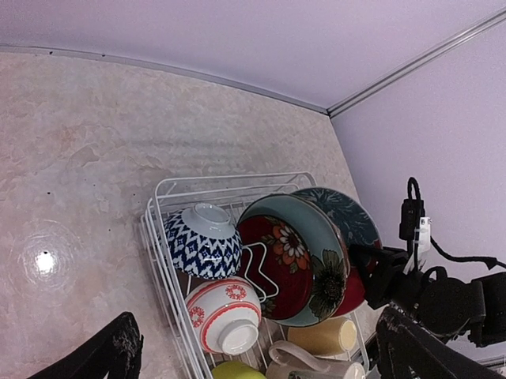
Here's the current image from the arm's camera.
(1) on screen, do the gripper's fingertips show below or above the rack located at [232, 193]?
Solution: Below
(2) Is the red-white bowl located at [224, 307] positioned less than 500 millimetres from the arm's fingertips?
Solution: Yep
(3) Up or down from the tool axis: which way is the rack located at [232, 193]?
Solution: Down
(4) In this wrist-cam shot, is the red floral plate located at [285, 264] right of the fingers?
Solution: Yep
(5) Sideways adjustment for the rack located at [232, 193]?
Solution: 3.8 centimetres left
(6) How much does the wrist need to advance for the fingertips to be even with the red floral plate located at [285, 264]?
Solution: 22.8 centimetres
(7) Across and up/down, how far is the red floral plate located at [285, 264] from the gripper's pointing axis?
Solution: 4.4 centimetres right / 16.8 centimetres down
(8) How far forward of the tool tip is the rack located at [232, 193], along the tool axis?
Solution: 39.7 centimetres
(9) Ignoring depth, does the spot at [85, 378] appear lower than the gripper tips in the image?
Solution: Yep
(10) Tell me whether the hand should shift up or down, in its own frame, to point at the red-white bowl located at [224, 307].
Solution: Down
